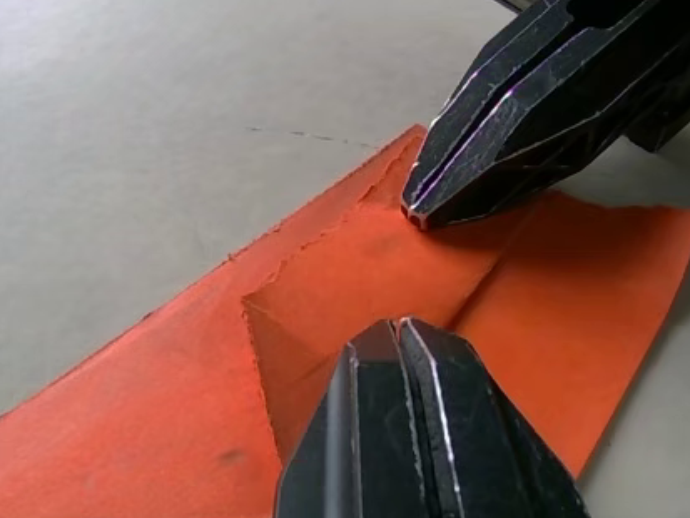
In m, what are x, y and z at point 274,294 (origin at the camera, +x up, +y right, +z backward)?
(-0.006, -0.012, -0.114)

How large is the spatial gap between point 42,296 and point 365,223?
0.06 meters

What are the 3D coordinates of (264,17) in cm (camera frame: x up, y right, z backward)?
(7.5, -2.5, -20.8)

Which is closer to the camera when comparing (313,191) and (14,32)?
(313,191)

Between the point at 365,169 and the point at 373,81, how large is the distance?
45 millimetres

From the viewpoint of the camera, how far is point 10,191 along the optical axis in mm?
139

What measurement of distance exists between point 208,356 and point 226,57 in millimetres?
111

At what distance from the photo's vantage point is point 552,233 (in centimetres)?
13.7

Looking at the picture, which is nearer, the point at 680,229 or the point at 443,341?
the point at 443,341

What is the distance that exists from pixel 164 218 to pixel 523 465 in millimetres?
96

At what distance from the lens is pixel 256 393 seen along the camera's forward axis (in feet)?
0.32

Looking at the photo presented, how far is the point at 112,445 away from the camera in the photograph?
0.301 ft

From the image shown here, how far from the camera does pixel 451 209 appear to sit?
0.429 ft

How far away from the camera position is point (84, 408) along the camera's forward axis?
0.318 ft

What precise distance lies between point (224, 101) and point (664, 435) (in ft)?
0.42

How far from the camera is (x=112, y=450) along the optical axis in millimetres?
91

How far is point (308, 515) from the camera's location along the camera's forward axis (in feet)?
0.20

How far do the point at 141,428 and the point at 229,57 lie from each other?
124mm

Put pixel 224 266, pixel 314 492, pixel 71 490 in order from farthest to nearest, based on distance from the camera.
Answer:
pixel 224 266
pixel 71 490
pixel 314 492

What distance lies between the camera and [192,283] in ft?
0.41

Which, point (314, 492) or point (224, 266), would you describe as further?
point (224, 266)

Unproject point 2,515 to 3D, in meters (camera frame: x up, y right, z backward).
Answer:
(-0.033, -0.045, -0.083)

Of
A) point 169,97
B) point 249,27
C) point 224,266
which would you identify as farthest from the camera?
point 249,27
